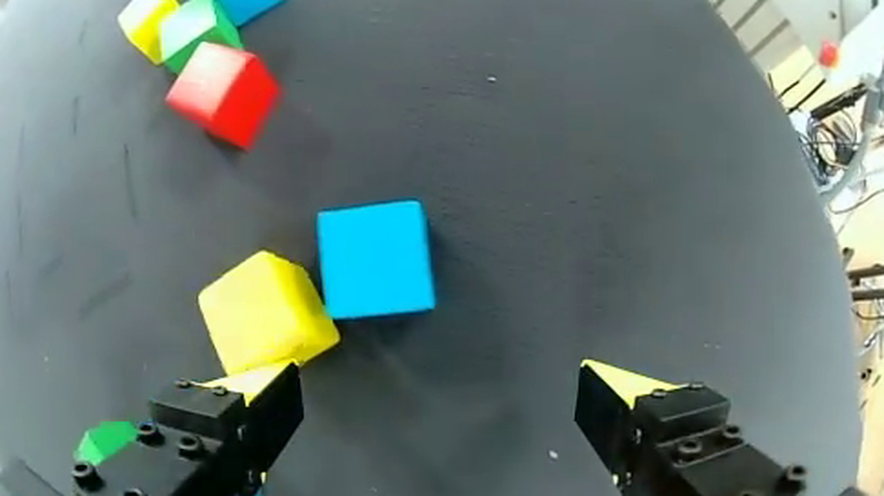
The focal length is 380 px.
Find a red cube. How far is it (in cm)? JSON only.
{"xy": [224, 89], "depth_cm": 11.5}
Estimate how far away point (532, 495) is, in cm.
11.6
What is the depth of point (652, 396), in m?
0.069
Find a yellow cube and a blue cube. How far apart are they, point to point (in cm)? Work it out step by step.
Yellow cube: pixel (264, 313), depth ~ 10.3 cm
Blue cube: pixel (373, 246), depth ~ 10.4 cm
Difference across the image ~ 3.9 cm
Depth difference = 10.4 - 10.3 = 0.1 cm
Straight-line distance = sqrt(difference across the image**2 + depth difference**2) = sqrt(3.9**2 + 0.1**2) = 3.9 cm
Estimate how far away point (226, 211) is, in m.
0.138
